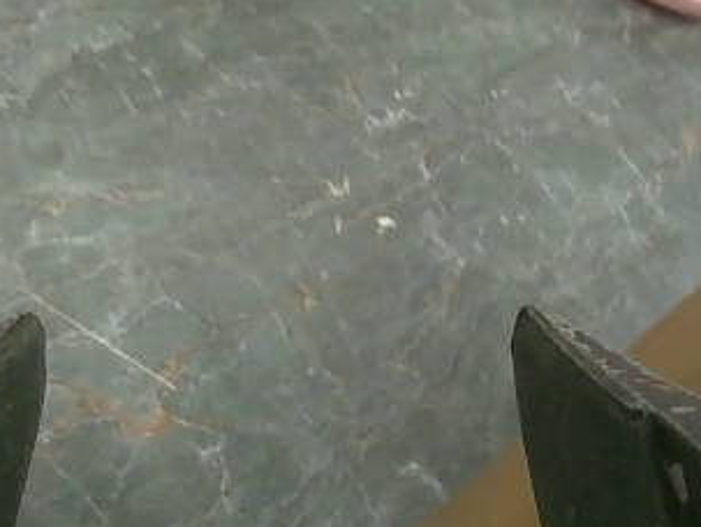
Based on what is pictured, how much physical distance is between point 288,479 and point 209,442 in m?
0.029

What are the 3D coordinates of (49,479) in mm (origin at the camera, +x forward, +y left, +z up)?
(263, 88, -63)

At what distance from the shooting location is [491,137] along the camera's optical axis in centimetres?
43.5

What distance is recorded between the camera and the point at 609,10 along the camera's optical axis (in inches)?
21.53

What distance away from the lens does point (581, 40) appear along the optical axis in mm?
516

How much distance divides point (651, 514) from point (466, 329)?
0.891ft

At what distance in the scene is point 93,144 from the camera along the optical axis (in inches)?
12.84

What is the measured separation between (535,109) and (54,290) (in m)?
0.269

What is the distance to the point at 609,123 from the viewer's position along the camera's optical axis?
19.19 inches

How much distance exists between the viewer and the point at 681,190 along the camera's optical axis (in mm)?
486

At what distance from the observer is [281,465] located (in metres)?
0.301

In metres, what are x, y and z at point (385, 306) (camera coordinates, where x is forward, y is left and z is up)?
(0.355, -0.013, -0.016)

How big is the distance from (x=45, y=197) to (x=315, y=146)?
0.119 meters

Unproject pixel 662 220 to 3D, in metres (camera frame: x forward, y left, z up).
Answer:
(0.466, -0.156, 0.022)

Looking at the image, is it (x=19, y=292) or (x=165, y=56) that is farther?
(x=165, y=56)

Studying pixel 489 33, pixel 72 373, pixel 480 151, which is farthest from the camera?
pixel 489 33

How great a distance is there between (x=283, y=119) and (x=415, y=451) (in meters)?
0.146

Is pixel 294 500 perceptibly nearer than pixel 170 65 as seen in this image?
Yes

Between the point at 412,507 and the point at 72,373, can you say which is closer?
the point at 72,373

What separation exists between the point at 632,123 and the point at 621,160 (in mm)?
33

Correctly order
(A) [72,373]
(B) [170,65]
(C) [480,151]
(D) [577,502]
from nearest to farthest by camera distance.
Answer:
(D) [577,502] < (A) [72,373] < (B) [170,65] < (C) [480,151]

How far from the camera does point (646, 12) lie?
566mm

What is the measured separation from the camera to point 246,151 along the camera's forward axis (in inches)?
14.15
